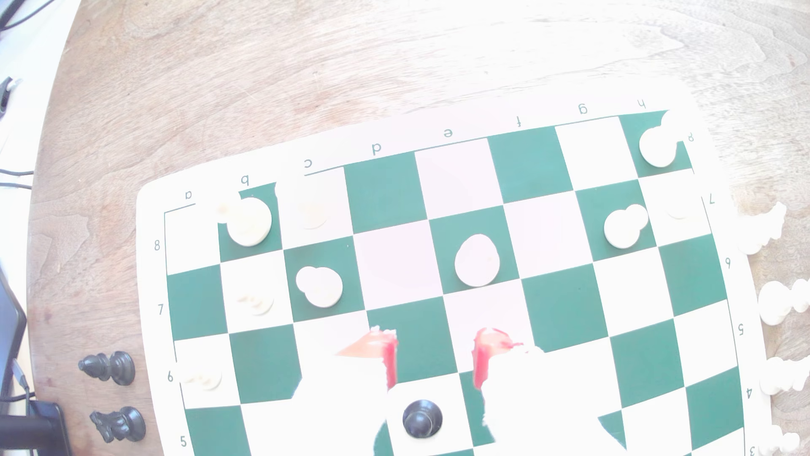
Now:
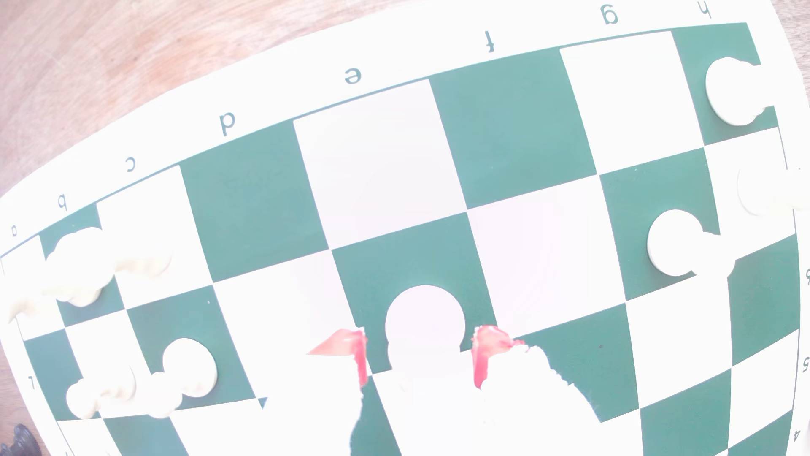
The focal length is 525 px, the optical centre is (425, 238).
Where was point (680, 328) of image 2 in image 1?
[630, 283]
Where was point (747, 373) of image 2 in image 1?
[688, 324]
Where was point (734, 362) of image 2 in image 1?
[675, 314]
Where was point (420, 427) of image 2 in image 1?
[468, 332]
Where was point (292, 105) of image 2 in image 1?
[414, 144]
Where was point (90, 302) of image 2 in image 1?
[255, 243]
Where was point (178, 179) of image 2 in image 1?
[341, 175]
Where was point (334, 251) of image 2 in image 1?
[430, 220]
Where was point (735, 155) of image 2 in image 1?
[660, 184]
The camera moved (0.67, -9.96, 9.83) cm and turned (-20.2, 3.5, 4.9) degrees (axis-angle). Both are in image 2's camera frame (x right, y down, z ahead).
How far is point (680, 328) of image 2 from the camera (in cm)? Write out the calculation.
Match in image 1: (630, 283)
Lens distortion: too large to triangulate
Depth ≈ 14.1 cm
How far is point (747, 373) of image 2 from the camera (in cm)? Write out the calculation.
Match in image 1: (688, 324)
Lens distortion: too large to triangulate
Depth ≈ 14.4 cm
